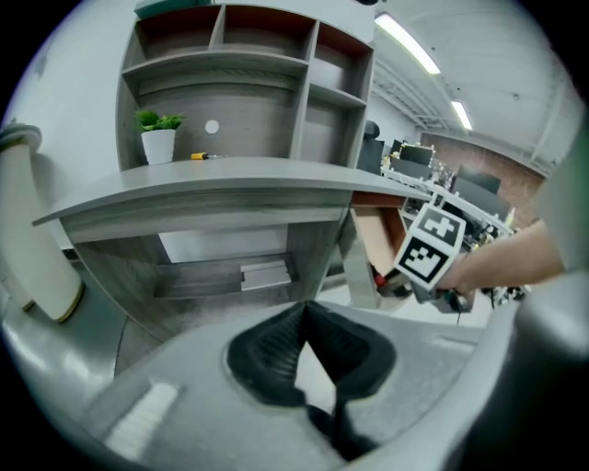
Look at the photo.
<question>Distance of the surface at <172, 204> from the lens?</question>
<answer>0.138 meters</answer>
<question>What's the camera's distance to the surface at <231, 222>?</question>
<answer>0.190 meters</answer>
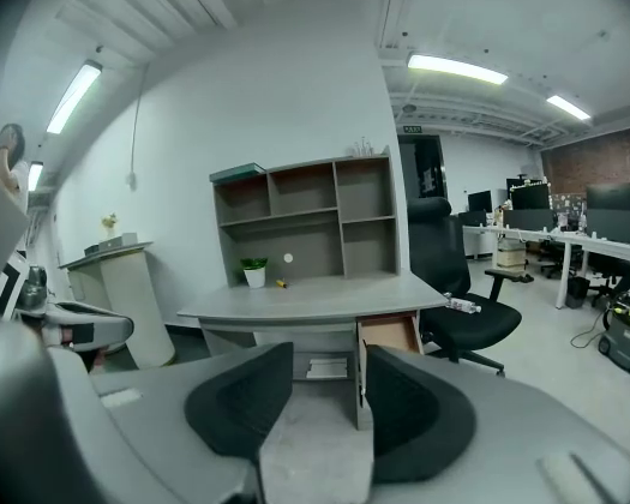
<question>Distance of the surface at <202, 351> from the lens?</question>
<answer>1.065 meters</answer>
<question>What's the camera's distance to the surface at <441, 241>?</question>
<answer>1.091 meters</answer>
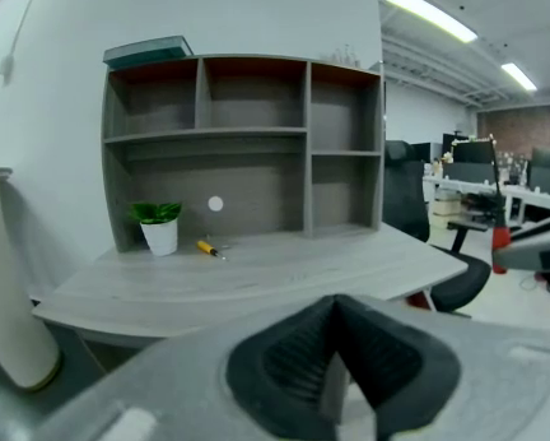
<question>Distance of the surface at <271, 166> from the lens?</question>
<answer>0.654 meters</answer>
<question>What's the camera's distance to the surface at <451, 180>?</question>
<answer>1.793 meters</answer>
